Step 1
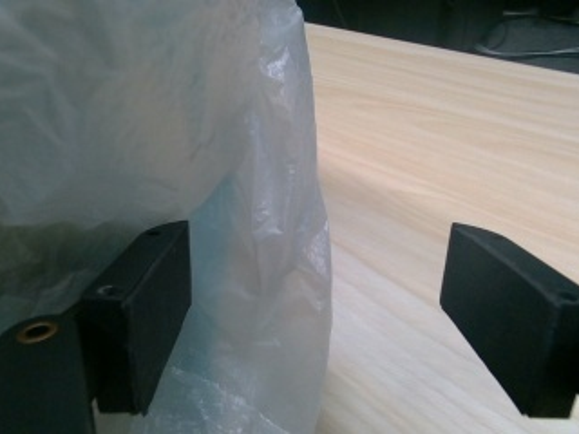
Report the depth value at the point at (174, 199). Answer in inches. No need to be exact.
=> 4 inches
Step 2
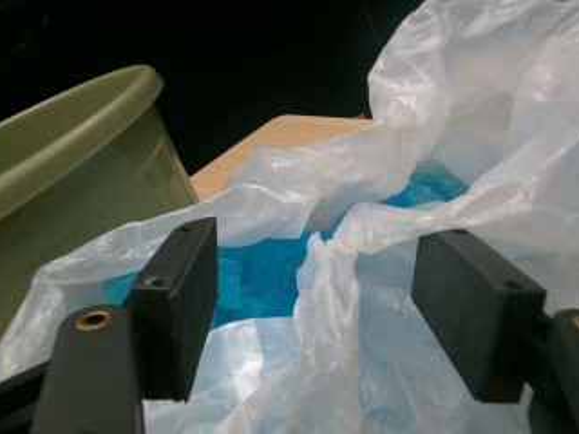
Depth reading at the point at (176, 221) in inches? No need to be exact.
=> 5 inches
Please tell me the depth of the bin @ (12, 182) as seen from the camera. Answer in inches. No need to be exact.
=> 5 inches
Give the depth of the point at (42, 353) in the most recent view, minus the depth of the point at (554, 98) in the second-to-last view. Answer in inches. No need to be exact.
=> -7 inches
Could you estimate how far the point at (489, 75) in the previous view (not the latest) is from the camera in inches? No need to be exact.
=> 12 inches
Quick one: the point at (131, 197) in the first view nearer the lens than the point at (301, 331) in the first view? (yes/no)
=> yes
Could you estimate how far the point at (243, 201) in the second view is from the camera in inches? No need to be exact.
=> 5 inches
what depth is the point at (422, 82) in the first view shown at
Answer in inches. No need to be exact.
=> 12 inches
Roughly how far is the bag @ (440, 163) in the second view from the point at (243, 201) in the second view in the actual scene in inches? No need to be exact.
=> 3 inches
